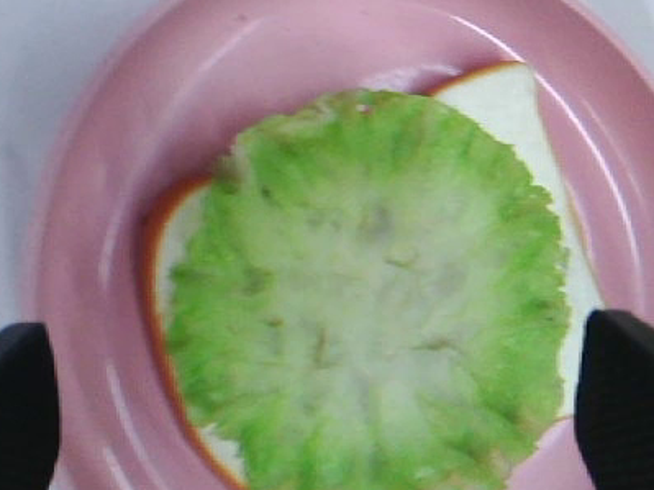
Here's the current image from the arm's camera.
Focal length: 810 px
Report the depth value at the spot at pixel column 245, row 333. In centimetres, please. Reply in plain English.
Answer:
About 21.0 cm from the camera.
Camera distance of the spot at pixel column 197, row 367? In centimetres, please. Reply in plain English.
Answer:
Depth: 20.8 cm.
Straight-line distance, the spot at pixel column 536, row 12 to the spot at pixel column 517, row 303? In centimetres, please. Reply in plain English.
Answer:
That's roughly 8.8 cm.
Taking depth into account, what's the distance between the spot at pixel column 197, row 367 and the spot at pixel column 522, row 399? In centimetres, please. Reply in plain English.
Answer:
Best guess: 9.2 cm.
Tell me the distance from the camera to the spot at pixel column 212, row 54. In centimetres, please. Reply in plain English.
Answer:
About 22.2 cm from the camera.
